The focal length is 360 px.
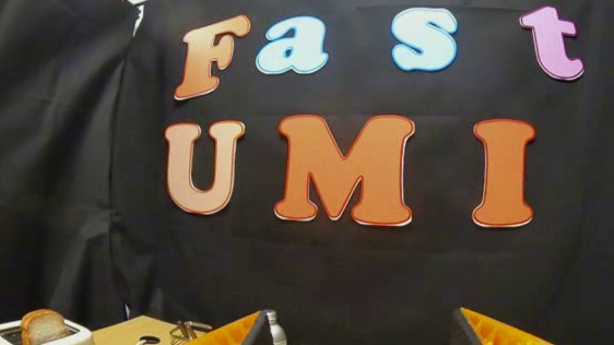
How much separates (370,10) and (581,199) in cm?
86.6

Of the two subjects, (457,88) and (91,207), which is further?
(91,207)

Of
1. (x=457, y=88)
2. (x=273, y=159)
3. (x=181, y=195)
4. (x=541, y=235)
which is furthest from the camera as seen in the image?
(x=181, y=195)

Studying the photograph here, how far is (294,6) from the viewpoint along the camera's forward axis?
1064 mm

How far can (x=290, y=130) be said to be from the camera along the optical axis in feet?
3.22

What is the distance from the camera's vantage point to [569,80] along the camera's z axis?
771 mm

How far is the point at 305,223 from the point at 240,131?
360 millimetres

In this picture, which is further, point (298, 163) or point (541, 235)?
point (298, 163)

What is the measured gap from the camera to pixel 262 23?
1.09 meters

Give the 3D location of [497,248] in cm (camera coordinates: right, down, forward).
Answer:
(46.3, 21.9, 77.5)

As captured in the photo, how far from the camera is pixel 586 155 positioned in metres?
0.73

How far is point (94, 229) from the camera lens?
1119mm

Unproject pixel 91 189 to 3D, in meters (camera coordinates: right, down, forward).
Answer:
(-0.798, 0.071, 1.145)

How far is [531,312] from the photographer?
71.9 centimetres

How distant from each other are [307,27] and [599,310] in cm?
127.1

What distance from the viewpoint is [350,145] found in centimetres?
92.3

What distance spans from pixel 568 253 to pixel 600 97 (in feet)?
1.69

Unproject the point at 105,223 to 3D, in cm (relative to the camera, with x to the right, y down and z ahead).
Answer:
(-74.4, 20.8, 115.3)

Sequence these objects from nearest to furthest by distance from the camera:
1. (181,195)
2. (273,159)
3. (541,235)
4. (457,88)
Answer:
(541,235) < (457,88) < (273,159) < (181,195)

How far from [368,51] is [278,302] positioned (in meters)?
0.85

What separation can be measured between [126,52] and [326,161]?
1047mm

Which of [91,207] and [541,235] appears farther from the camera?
[91,207]

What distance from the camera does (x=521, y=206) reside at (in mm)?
770
